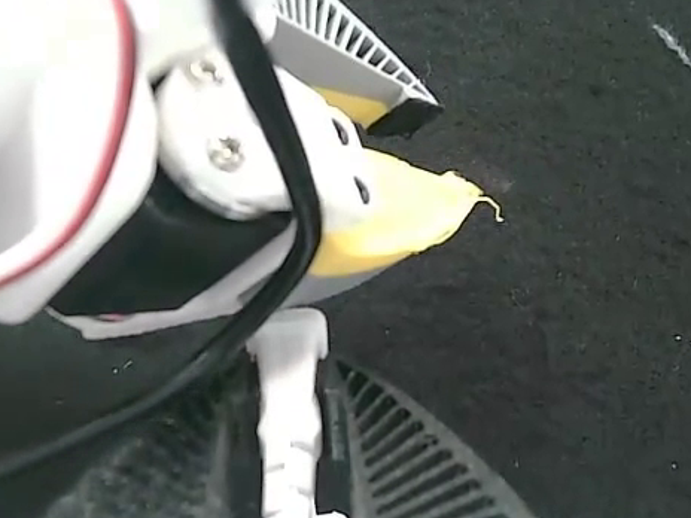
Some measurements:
Q1. How far back from the lens is pixel [638, 264]? (in centimetres) Roughly is fine. Answer in JSON.
A1. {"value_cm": 25}

Q2. Say which is nearer to the lens: pixel [0, 441] or pixel [635, 395]. Answer in JSON.
A2. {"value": "pixel [0, 441]"}

Q3. How far apart are pixel [635, 395] and pixel [227, 439] in real space, point to point? (in centimetres) Roughly is fine. Answer in JSON.
A3. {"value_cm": 17}

